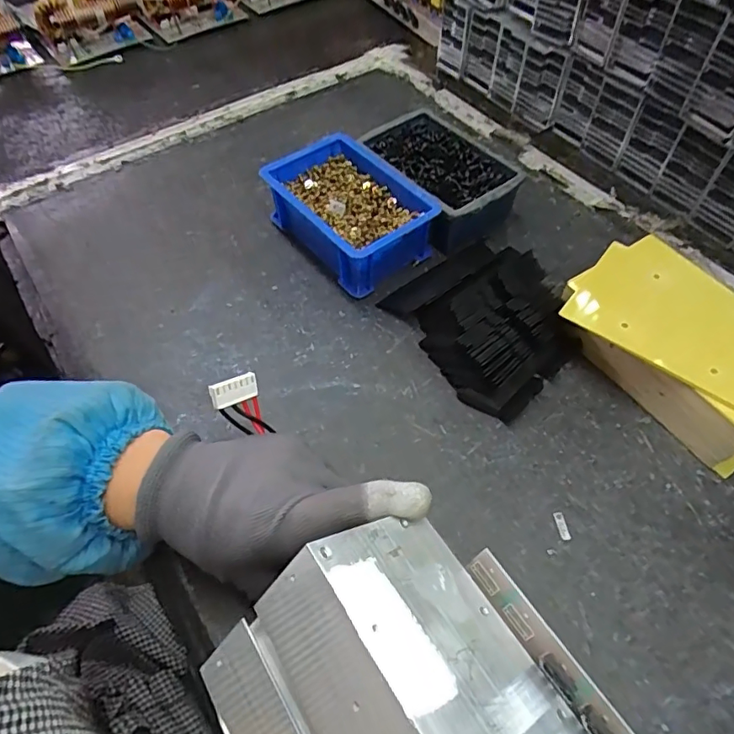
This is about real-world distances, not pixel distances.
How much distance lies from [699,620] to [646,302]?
0.703 feet

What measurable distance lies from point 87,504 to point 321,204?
0.308 metres

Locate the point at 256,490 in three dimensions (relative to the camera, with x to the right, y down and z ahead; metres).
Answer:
(-0.056, 0.062, 0.267)

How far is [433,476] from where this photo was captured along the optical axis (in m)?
0.375

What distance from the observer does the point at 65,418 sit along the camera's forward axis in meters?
0.281

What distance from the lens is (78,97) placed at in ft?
2.011

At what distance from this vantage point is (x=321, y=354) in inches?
16.92

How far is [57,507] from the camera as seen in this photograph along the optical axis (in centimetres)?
26.7

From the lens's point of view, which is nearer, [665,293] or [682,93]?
[665,293]

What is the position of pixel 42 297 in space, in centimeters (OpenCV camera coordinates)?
(-28.3, -6.1, 46.3)

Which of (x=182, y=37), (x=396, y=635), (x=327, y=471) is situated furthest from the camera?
(x=182, y=37)

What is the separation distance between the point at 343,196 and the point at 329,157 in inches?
1.94

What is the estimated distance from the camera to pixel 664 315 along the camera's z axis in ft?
1.276

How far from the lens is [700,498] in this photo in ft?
1.206

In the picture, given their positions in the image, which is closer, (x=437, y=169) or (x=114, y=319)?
(x=114, y=319)

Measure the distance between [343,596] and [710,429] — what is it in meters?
0.302

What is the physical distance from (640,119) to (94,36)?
0.638 meters

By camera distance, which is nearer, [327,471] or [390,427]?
[327,471]

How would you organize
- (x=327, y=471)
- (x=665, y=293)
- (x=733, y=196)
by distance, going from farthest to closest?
(x=733, y=196) → (x=665, y=293) → (x=327, y=471)

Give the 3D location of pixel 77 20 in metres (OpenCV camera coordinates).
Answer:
(-0.343, -0.410, 0.629)

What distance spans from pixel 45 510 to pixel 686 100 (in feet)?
1.915

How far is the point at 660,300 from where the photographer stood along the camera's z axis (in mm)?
396

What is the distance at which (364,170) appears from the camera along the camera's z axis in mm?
489
